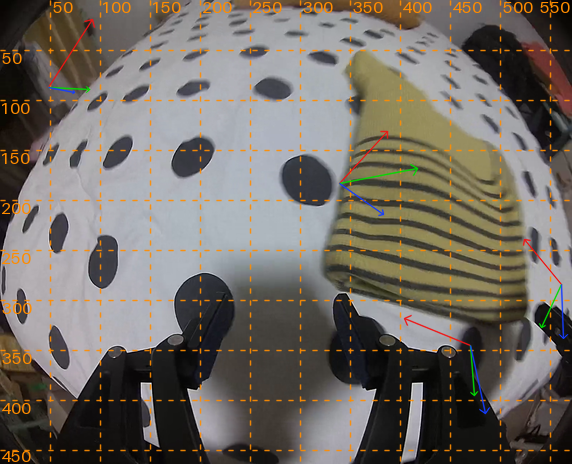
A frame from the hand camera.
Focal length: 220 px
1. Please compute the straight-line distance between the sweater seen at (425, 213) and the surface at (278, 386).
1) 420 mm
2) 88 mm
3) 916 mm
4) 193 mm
4
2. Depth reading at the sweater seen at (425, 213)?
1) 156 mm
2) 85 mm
1
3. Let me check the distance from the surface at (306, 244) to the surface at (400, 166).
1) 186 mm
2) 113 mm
2
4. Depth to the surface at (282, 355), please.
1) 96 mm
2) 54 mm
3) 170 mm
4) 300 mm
3
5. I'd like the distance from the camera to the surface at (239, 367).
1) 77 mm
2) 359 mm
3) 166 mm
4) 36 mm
3
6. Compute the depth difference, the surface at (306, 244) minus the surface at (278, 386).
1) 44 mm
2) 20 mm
1
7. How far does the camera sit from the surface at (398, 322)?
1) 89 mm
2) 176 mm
2
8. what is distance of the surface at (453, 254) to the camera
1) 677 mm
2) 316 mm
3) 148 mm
3
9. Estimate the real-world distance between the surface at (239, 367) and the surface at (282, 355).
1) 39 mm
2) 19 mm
1
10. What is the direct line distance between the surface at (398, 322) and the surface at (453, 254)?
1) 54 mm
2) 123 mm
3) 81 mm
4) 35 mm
3
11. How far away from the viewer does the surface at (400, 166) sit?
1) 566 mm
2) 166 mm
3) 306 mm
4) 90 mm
2
